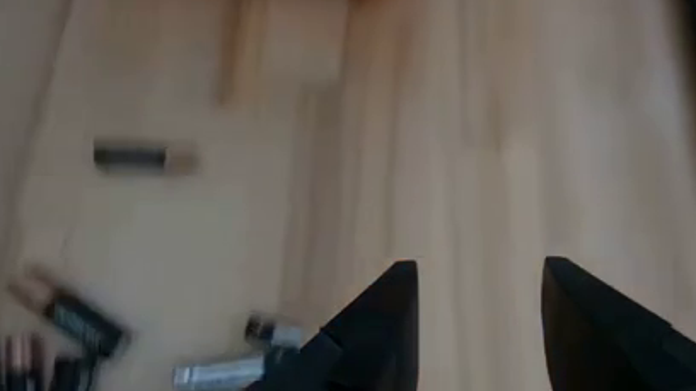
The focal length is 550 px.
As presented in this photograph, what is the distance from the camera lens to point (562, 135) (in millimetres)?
320

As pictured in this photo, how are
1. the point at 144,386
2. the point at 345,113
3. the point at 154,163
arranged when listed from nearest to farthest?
the point at 144,386, the point at 154,163, the point at 345,113

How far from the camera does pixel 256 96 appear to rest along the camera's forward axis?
0.954 ft

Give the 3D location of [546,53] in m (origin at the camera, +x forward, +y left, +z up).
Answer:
(0.338, -0.126, 0.090)

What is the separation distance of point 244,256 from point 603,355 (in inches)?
8.27

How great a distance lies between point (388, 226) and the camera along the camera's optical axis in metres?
0.28

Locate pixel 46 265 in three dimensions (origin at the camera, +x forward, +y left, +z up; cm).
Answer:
(24.7, 12.5, -2.9)

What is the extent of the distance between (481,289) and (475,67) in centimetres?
13.3

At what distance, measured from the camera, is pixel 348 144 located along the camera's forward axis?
291 mm

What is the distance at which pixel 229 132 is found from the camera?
281mm

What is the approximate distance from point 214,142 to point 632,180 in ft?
0.79

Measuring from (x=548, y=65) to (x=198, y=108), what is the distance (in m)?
0.21

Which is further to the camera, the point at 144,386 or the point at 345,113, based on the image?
the point at 345,113

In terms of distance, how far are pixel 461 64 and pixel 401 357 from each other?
0.27 m

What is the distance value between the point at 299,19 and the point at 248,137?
0.08 m

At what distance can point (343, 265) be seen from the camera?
27.0 cm

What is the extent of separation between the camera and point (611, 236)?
303mm

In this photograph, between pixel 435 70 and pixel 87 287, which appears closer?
pixel 87 287

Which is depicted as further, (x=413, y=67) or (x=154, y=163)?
(x=413, y=67)

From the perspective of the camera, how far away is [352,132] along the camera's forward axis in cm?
29.4

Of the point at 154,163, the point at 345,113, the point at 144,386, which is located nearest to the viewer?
the point at 144,386

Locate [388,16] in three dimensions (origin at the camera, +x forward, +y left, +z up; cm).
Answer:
(32.3, -2.4, 10.5)

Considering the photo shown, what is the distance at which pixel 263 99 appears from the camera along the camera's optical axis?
0.954 feet
